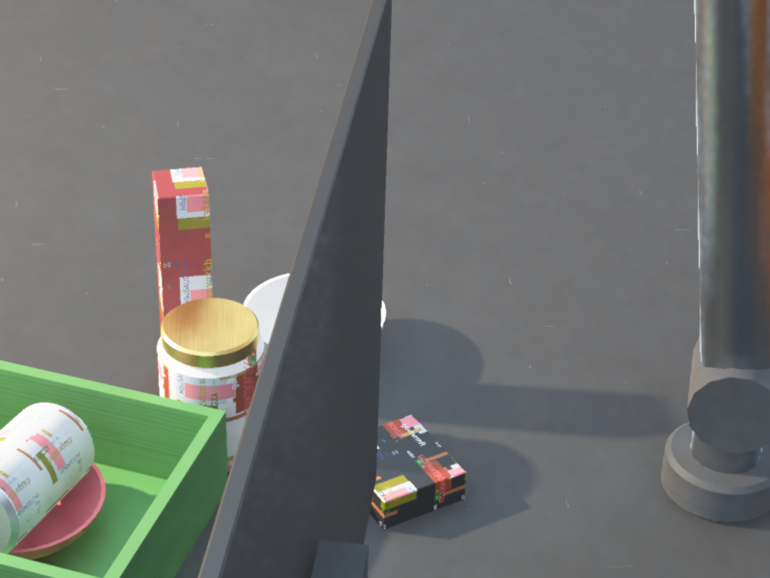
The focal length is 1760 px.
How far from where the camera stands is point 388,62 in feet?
3.39

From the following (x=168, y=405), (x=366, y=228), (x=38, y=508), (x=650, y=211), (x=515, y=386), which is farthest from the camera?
(x=650, y=211)

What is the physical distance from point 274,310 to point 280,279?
2.7cm

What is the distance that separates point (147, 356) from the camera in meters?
1.48

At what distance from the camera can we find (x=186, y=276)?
1.36 metres

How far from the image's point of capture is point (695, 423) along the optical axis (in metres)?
1.28

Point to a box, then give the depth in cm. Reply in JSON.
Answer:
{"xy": [412, 474], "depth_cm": 131.8}

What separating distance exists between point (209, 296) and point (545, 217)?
1.390ft

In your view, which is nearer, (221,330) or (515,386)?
(221,330)

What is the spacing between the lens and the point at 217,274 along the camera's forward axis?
5.190ft

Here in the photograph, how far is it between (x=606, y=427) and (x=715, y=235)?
25.7cm

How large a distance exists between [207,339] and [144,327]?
0.22m

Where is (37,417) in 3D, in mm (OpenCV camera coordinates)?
(-251, 93, 1268)

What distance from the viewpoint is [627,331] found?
60.08 inches

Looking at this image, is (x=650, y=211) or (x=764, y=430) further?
(x=650, y=211)

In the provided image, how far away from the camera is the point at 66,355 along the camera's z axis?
1475mm

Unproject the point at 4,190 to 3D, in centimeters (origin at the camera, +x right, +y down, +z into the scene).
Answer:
(-36.6, -9.5, 169.1)

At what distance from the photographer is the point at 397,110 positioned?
1.84 m
